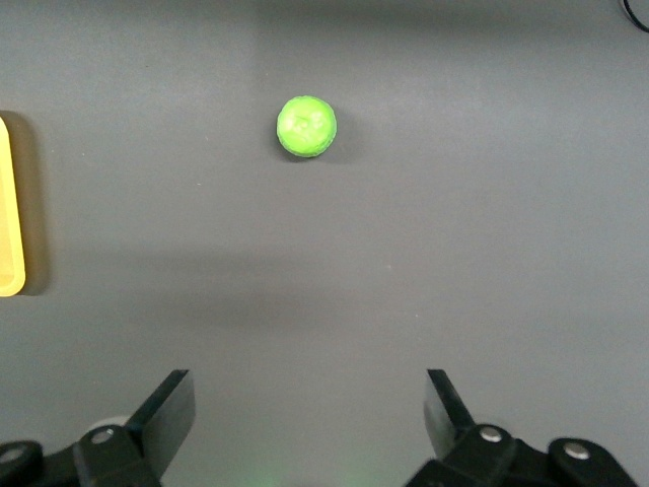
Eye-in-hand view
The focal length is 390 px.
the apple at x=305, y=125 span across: 70 millimetres.
